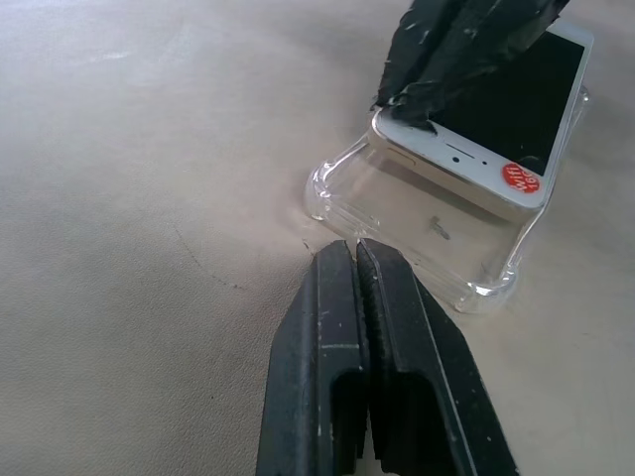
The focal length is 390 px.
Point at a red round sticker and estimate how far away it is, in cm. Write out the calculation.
Pixel: (521, 180)
Endpoints: (502, 168), (538, 190)
Size in the image = sqrt((538 - 502)**2 + (190 - 168)**2) = 42 px
Actual size ~ 1.1 cm
Depth = focal length * actual size / size in the image = 390 * 1.1 / 42 = 10.2 cm
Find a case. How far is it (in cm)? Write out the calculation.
Pixel: (466, 252)
Endpoints: (308, 180), (518, 267)
Size in the image = sqrt((518 - 308)**2 + (267 - 180)**2) = 227 px
Actual size ~ 6.6 cm
Depth = focal length * actual size / size in the image = 390 * 6.6 / 227 = 11.3 cm
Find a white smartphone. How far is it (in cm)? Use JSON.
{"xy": [492, 153], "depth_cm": 11.2}
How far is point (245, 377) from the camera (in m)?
0.086
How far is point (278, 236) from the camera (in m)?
0.109
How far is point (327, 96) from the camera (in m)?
0.137
